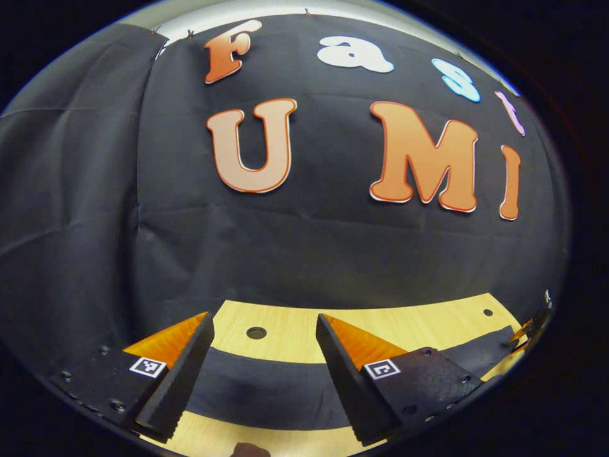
the point at (139,174) depth:
20.8 in
camera range to the point at (239,360):
13.5 in
camera range to the point at (268,219):
22.9 in
camera-to-point at (173,93) distance:
18.5 in
the point at (133,164) z-depth:
19.2 in
the point at (301,130) distance from viewpoint:
19.9 in
Euclidean distance the point at (239,360) to the point at (173,93):
38.5 in
